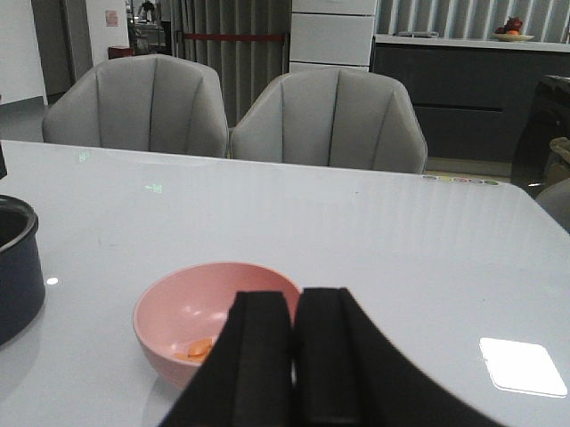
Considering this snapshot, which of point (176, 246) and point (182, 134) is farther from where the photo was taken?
point (182, 134)

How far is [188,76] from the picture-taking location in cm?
118.4

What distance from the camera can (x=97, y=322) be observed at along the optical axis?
0.418 metres

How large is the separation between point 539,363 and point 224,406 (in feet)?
1.371

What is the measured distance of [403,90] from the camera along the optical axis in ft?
3.673

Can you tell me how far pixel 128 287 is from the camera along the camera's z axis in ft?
1.554

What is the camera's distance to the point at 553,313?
46.8cm

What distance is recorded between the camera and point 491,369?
38.7 centimetres

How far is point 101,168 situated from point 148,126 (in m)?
0.428

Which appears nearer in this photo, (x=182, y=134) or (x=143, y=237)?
(x=143, y=237)

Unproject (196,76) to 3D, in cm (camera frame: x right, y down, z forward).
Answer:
(-24.8, -34.5, 118.1)

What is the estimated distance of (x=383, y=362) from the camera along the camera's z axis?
81 mm

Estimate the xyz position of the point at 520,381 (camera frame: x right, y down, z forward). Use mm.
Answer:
(198, 152, 376)

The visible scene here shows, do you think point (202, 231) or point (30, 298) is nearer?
point (30, 298)

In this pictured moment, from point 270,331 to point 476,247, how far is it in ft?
1.860

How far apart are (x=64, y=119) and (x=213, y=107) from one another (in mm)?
386

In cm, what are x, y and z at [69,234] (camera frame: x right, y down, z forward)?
(-28.9, 4.0, 58.0)

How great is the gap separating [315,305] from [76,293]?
1.397 feet

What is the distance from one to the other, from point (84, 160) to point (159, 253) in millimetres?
434

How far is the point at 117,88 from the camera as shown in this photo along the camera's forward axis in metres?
1.197

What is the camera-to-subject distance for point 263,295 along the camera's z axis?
0.110 metres

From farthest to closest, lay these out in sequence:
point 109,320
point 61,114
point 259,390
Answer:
1. point 61,114
2. point 109,320
3. point 259,390

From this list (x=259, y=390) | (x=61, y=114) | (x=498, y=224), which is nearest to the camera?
(x=259, y=390)
